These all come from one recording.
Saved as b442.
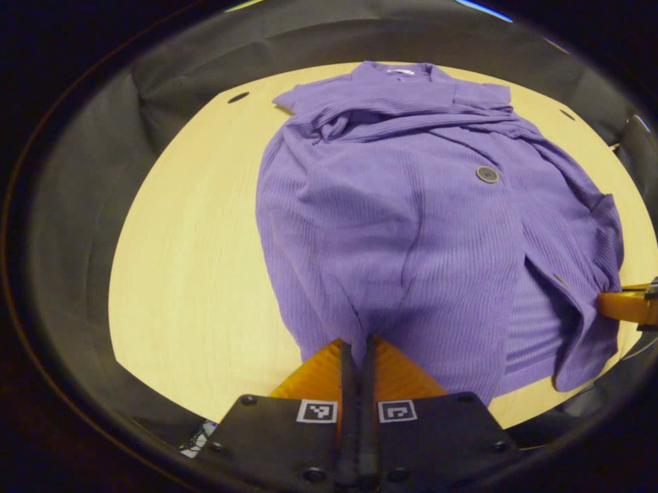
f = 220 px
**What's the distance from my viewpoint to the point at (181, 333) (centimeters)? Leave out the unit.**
18.3

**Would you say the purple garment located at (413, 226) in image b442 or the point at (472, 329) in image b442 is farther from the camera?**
purple garment located at (413, 226) in image b442

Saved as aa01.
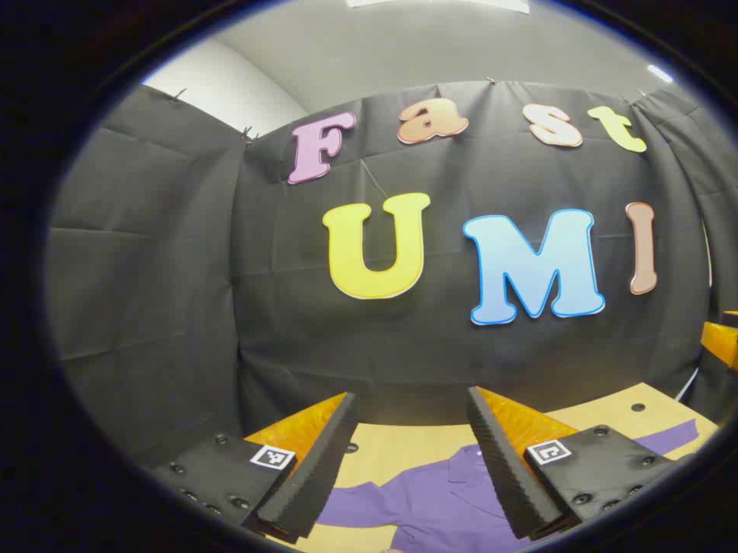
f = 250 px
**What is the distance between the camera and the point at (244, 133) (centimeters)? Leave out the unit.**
119.6

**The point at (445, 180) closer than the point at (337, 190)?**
Yes

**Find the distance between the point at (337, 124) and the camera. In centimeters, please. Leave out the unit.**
100.8

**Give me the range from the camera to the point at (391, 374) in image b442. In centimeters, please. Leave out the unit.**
9.6

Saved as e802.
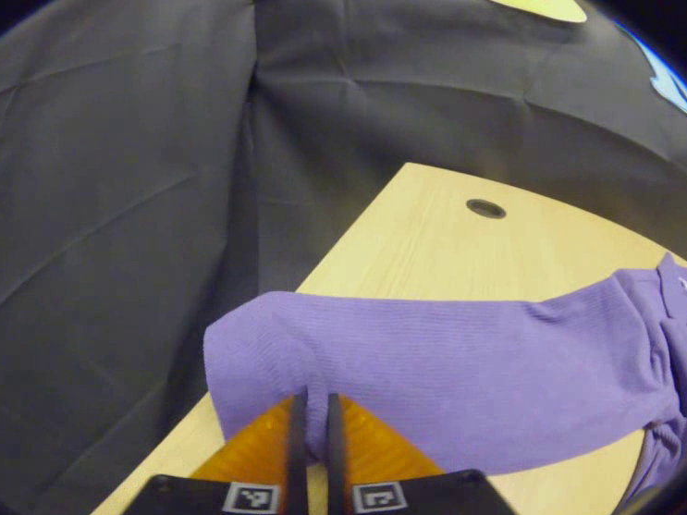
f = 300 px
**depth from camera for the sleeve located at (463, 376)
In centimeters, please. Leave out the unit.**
15.2

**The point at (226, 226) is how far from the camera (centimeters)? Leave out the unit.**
75.9

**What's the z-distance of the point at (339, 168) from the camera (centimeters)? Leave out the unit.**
70.7

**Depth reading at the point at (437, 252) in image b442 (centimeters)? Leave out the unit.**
15.1

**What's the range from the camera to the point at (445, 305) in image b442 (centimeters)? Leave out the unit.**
13.4

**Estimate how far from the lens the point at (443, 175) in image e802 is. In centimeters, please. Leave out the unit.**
50.3

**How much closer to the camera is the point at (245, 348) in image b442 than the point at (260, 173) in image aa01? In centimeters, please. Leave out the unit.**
94.7

